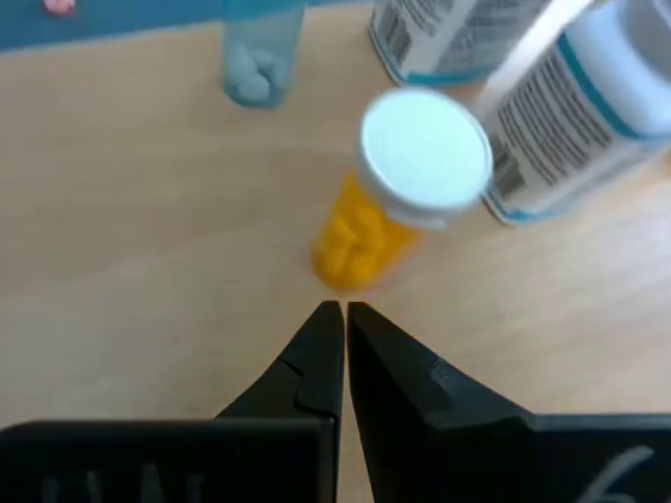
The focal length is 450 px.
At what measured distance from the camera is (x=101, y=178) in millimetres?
129

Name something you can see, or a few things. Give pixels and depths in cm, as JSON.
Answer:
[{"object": "orange bottle", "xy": [386, 197], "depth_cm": 8.4}]

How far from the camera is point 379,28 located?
164 mm

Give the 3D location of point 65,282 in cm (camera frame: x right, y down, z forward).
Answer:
(-7.3, 0.8, 11.7)

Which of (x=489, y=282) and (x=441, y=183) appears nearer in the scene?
(x=441, y=183)

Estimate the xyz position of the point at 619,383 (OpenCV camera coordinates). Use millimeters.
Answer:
(91, 42, 150)

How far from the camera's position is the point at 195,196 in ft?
0.44

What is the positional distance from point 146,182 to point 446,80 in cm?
11.0

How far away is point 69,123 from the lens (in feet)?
0.43

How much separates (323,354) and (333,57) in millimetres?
125

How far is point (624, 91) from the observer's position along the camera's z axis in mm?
101

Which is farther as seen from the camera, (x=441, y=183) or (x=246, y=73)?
(x=246, y=73)

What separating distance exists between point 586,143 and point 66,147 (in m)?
0.14

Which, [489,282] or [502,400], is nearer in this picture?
[502,400]

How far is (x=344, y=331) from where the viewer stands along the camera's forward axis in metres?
0.09

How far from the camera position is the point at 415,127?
8.6 cm

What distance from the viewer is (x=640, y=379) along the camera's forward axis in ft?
0.50

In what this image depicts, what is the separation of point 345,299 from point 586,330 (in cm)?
8.2
